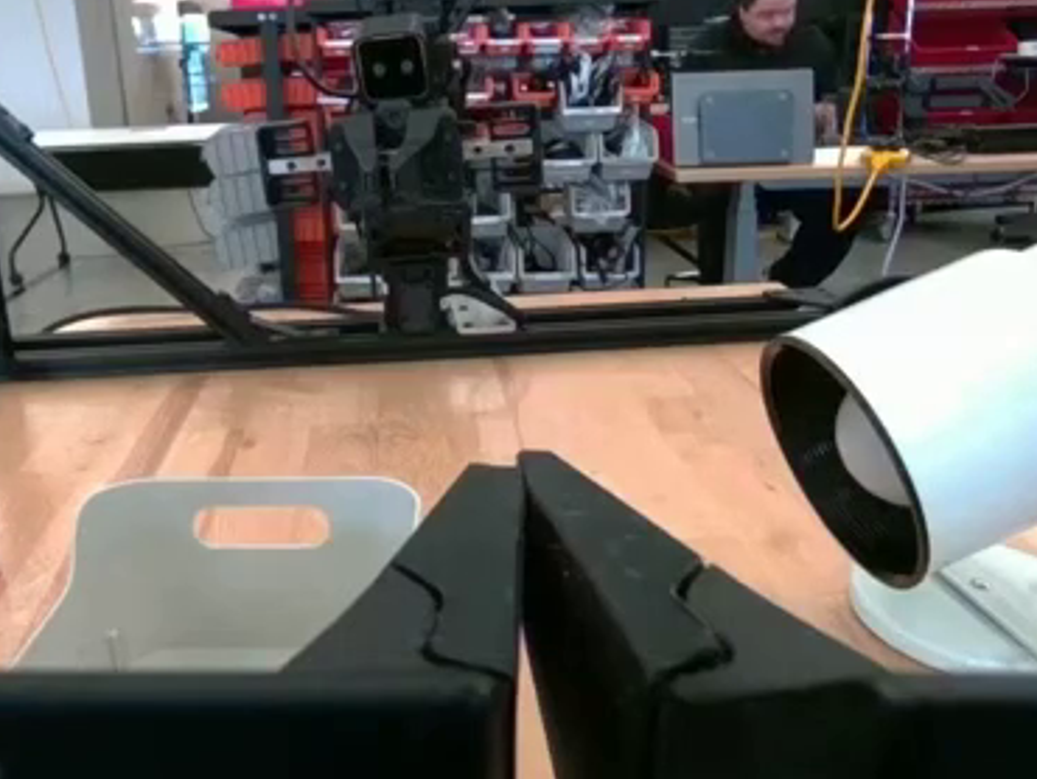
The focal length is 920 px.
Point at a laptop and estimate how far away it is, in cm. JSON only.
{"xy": [744, 113], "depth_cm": 220.2}
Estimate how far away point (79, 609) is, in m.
0.36
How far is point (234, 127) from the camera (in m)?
2.70
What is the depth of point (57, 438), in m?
0.63
